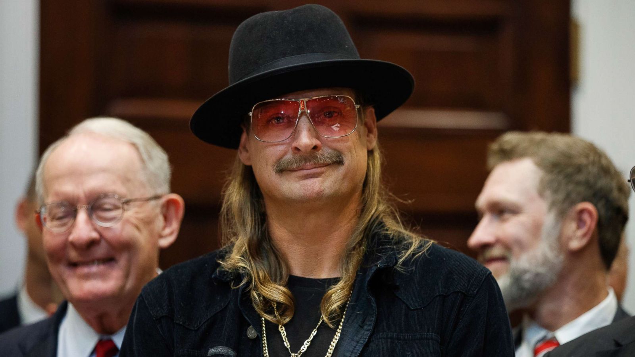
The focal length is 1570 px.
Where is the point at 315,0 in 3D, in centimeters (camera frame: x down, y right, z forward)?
(-80, -1, 700)

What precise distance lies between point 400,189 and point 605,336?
2.82 metres

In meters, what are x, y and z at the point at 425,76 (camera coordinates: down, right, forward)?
(-0.47, 0.50, 7.23)

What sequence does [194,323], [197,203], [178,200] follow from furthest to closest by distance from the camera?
[197,203]
[178,200]
[194,323]

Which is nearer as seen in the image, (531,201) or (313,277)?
(313,277)

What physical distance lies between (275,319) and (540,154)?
7.60ft

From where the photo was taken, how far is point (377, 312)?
4246mm

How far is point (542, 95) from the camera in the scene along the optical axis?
23.8ft

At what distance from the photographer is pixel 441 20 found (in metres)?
7.22

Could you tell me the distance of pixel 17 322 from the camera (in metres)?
7.28

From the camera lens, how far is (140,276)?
5.50 metres

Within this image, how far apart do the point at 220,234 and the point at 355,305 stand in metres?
1.55

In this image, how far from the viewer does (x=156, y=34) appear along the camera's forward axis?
7.05 meters

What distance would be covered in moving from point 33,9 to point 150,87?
689 mm

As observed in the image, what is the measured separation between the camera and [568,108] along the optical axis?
729 cm

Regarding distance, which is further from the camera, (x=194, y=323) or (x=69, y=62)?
(x=69, y=62)

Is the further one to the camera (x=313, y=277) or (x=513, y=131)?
(x=513, y=131)

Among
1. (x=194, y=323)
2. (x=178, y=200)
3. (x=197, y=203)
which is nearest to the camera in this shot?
(x=194, y=323)

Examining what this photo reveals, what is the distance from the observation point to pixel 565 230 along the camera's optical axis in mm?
6094

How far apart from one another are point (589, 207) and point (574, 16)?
160 centimetres

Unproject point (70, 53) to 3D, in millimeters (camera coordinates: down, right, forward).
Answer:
(-548, -1087, 6879)

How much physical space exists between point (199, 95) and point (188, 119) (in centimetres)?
13

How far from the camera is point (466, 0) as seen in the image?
7.22m
